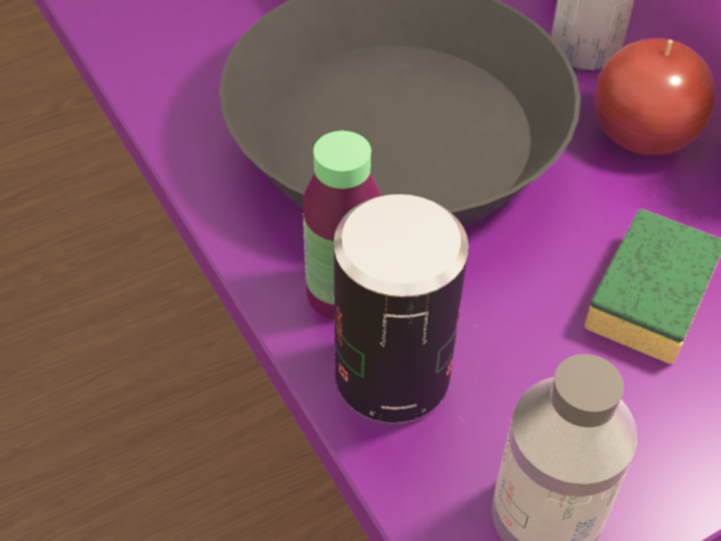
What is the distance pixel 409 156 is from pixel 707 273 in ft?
0.70

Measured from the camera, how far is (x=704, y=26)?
82.6 cm

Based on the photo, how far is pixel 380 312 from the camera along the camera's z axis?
20.14 inches

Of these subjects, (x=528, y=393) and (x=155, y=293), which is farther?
(x=155, y=293)

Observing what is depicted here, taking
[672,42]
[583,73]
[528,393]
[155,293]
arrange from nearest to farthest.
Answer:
[528,393]
[672,42]
[583,73]
[155,293]

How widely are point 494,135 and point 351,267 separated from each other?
26.7cm

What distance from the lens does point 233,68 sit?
0.72 meters

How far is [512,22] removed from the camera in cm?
76.3

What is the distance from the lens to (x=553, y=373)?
615 millimetres

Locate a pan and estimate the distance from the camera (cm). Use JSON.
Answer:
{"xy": [406, 92], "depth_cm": 76.5}

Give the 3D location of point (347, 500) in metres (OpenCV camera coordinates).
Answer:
(-0.007, 0.128, 0.587)

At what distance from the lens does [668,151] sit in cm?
70.8

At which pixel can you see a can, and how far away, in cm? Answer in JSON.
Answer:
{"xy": [397, 306], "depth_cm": 50.5}

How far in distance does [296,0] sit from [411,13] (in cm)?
8.8

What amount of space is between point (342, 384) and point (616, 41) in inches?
13.95

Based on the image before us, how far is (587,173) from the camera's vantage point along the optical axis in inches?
28.36

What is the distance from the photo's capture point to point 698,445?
0.58 meters

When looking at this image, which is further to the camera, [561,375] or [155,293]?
[155,293]

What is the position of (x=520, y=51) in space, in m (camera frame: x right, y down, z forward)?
(0.115, -0.157, 0.760)
